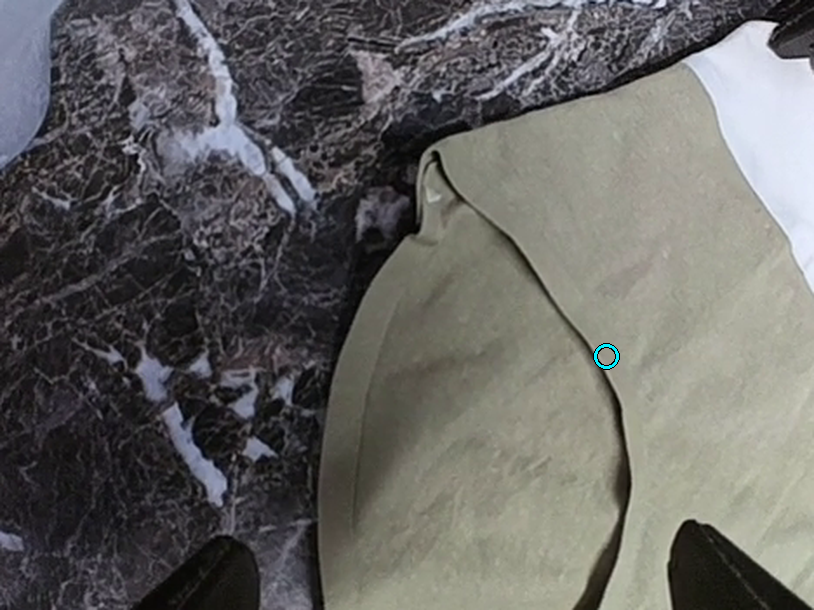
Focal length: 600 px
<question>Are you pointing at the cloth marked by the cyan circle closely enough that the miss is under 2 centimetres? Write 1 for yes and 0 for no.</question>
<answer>0</answer>
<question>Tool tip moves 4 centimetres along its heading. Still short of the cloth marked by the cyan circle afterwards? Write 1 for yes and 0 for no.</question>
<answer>1</answer>
